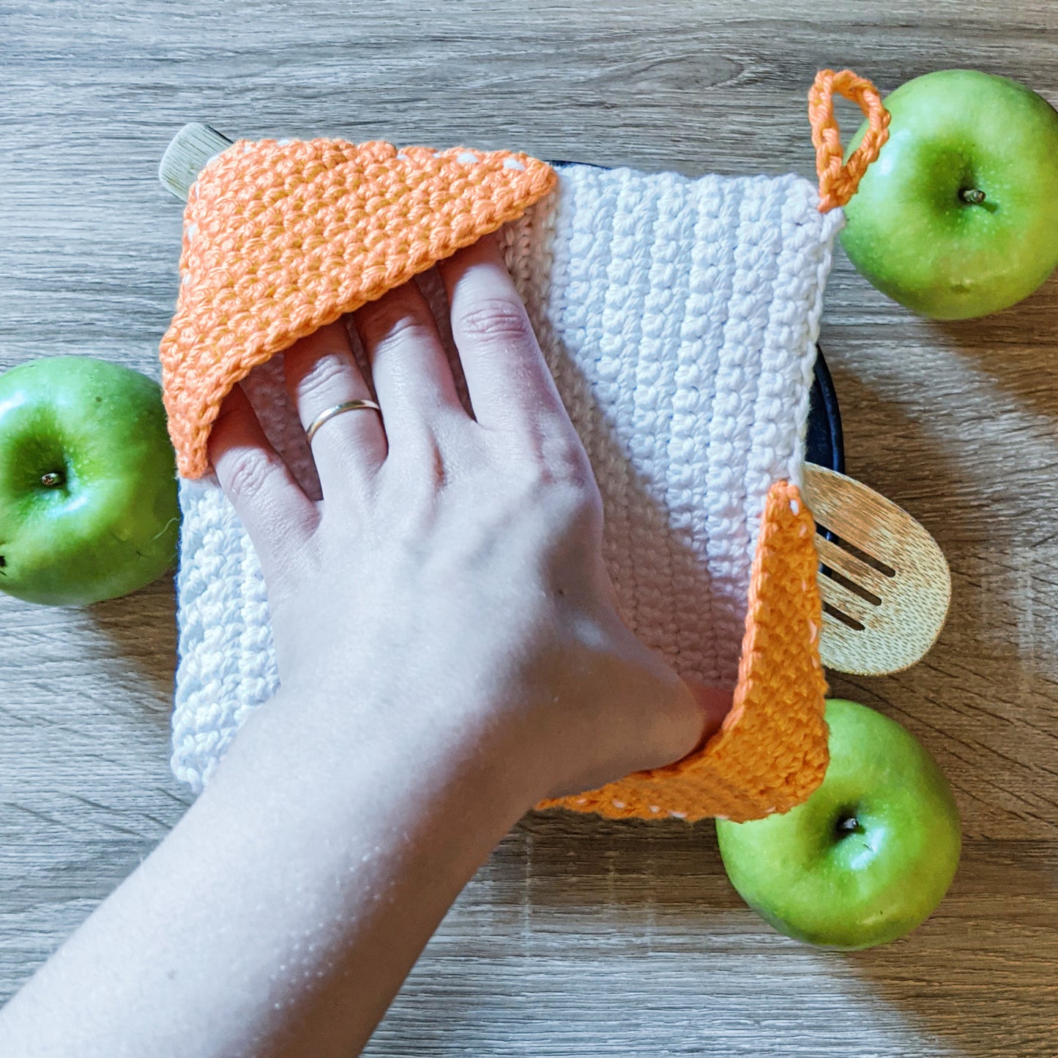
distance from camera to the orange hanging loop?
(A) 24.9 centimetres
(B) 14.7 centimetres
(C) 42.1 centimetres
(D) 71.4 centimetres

C

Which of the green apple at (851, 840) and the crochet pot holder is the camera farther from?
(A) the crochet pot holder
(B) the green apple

B

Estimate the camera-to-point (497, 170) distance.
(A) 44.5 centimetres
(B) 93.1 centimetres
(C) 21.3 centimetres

A

